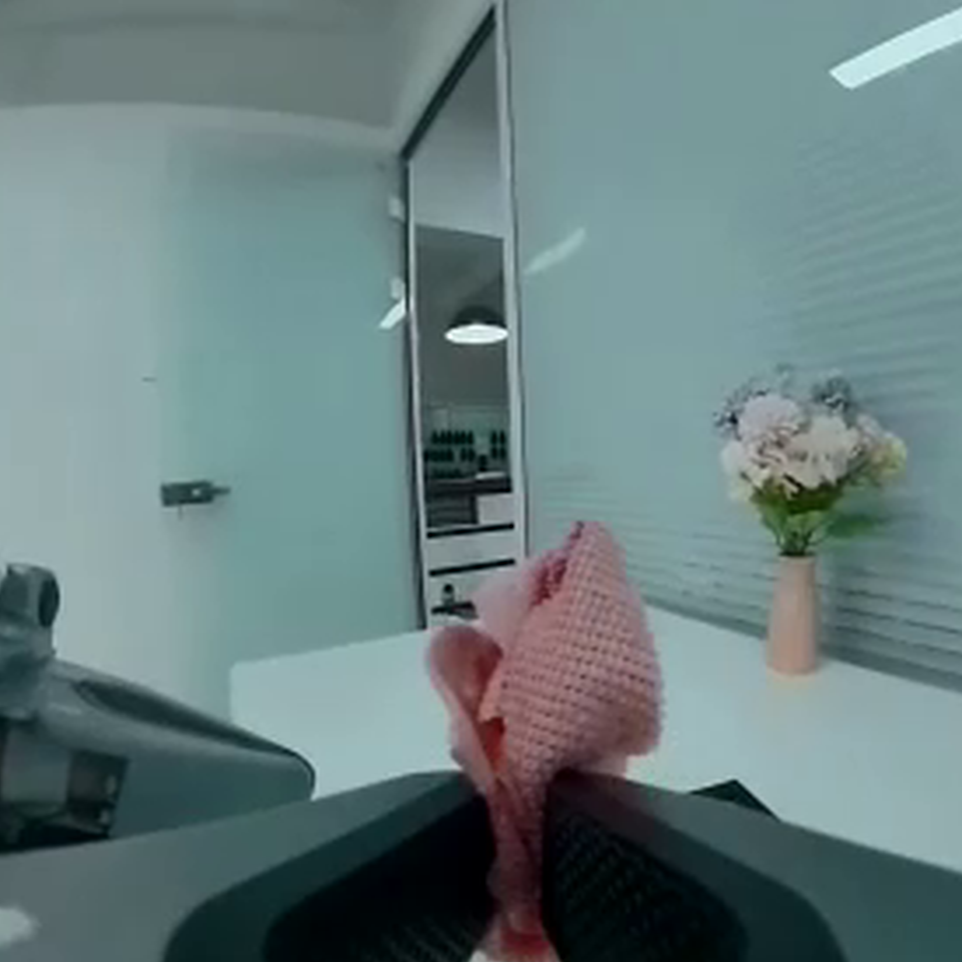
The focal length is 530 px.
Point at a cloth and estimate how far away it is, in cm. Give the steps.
Location: (540, 687)
Edges: (461, 764), (660, 723)
Size in the image = √((660 − 461)² + (764 − 723)²) = 203 px
Real size ≈ 4.2 cm
Distance = focal length × real size / size in the image = 530 × 4.2 / 203 = 11.0 cm
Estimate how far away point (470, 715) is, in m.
0.11
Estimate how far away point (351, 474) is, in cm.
193.9
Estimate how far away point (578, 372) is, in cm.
98.8
